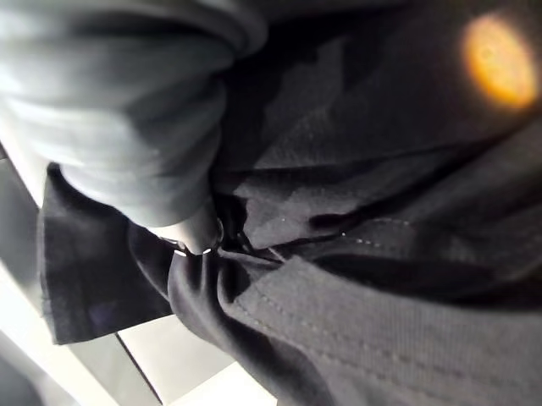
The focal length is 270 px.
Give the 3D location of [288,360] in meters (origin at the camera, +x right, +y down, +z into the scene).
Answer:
(0.010, 0.048, 0.088)

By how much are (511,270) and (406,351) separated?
30 mm

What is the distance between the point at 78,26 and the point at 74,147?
0.092 feet

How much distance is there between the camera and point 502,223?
65mm

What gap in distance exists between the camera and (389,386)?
6.5cm

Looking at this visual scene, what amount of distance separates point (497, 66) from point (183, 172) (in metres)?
0.10

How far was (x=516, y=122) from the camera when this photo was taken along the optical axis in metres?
0.08

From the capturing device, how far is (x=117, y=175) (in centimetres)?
6.8

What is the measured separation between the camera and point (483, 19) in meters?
0.07

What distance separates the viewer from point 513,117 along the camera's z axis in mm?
80

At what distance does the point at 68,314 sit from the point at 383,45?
5.88 inches

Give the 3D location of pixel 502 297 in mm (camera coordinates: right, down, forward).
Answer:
(54, 18, 58)

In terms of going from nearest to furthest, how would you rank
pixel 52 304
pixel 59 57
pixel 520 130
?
pixel 59 57
pixel 520 130
pixel 52 304

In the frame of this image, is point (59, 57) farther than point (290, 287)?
No

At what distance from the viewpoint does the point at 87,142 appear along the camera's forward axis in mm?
61

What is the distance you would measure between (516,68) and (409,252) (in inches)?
2.33

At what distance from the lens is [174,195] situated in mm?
77

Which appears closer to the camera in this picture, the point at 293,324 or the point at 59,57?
the point at 59,57

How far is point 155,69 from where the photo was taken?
5.1cm

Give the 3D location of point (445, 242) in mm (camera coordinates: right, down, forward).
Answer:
(49, 7, 70)

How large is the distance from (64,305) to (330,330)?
4.05 inches

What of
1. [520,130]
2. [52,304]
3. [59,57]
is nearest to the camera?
[59,57]

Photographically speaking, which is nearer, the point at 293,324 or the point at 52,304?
the point at 293,324
